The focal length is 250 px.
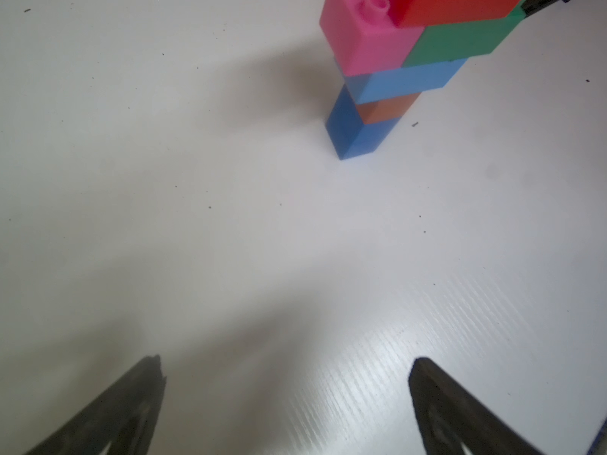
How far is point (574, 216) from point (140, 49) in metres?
0.368

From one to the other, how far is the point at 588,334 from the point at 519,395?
0.078 metres

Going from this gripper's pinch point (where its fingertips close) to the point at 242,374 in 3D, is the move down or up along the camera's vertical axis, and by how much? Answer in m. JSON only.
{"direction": "down", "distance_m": 0.023}

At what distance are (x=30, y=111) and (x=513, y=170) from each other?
357 millimetres

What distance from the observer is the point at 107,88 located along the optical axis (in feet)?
0.531

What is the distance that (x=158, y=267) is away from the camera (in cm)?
13.8

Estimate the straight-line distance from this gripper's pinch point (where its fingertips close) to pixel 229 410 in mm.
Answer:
59

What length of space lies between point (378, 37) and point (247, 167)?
100mm

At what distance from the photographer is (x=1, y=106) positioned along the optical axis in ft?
0.467

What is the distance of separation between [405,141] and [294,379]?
0.590 feet

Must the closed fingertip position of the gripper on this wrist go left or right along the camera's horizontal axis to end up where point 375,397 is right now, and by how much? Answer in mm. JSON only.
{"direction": "right", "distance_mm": 46}

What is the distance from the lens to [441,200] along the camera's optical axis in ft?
0.655

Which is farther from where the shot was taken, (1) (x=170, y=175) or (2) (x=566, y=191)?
(2) (x=566, y=191)

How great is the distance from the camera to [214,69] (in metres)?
0.186

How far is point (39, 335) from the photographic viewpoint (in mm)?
116

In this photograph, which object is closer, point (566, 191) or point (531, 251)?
point (531, 251)

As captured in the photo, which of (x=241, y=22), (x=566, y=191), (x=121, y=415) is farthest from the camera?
(x=566, y=191)

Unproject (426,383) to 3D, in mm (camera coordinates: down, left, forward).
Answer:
(48, -41, 88)

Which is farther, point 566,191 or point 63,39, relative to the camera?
point 566,191

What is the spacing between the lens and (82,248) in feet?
0.432

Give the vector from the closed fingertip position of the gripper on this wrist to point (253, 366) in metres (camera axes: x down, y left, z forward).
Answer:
(0.021, 0.021, 0.041)

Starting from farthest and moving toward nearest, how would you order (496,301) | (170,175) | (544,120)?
(544,120) > (496,301) > (170,175)

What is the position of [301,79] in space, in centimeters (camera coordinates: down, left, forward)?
(-11.0, 0.3, 20.2)

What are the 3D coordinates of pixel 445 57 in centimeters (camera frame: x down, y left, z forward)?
(-7.7, -6.8, 12.7)

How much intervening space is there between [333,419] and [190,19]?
0.279 metres

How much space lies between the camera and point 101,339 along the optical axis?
0.402 ft

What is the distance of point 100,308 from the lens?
0.126m
